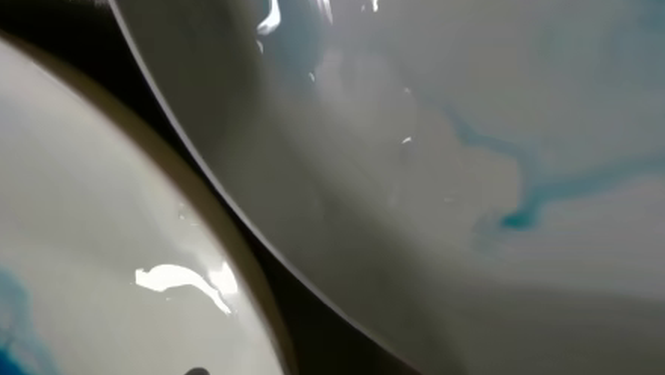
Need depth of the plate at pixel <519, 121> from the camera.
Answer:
Its depth is about 87 mm.
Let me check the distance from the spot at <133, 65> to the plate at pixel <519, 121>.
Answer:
Approximately 75 mm.
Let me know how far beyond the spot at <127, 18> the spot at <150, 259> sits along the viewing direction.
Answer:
I'd say 25 mm.
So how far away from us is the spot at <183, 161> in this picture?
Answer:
The spot at <183, 161> sits about 101 mm away.
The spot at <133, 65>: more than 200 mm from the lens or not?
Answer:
Nope.
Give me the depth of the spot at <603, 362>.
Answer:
Somewhere near 94 mm.
